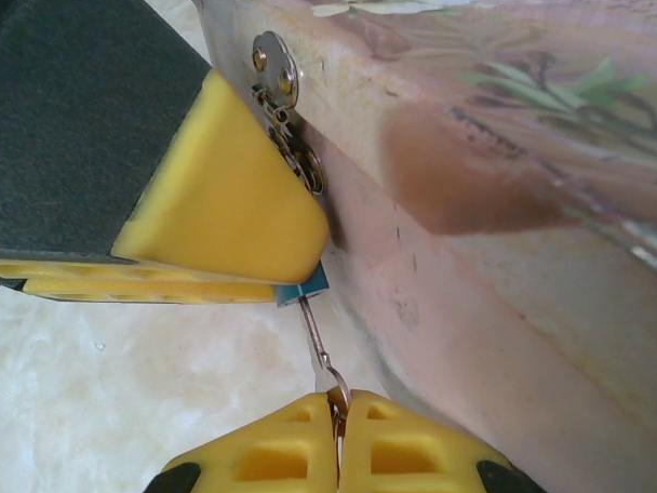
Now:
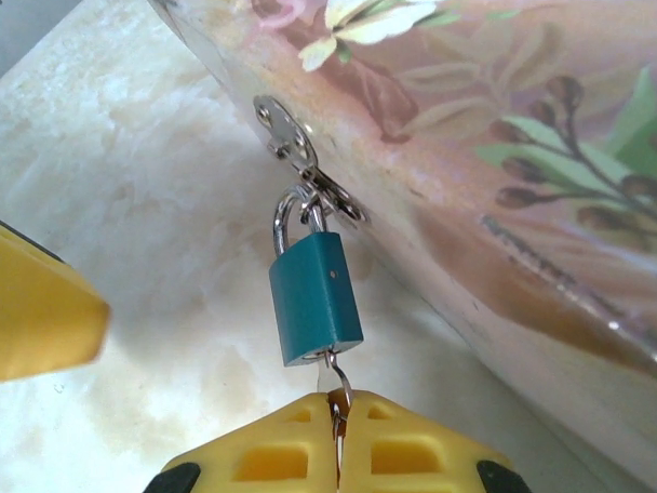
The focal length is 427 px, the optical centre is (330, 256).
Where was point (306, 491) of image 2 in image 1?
on the gripper
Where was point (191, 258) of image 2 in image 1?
hidden
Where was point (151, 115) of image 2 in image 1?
hidden
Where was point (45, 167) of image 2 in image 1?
hidden
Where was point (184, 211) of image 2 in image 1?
hidden
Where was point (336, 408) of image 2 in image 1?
on the gripper
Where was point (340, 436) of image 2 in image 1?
on the gripper
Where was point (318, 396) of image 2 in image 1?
on the gripper
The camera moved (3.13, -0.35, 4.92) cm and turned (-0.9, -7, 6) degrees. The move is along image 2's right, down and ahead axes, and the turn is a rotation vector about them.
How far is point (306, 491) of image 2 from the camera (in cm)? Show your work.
Same point in image 1: it moves with the camera, so can't triangulate
Depth ≈ 5.7 cm
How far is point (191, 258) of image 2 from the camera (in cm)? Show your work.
Same point in image 1: hidden, so can't triangulate
Depth ≈ 18.9 cm
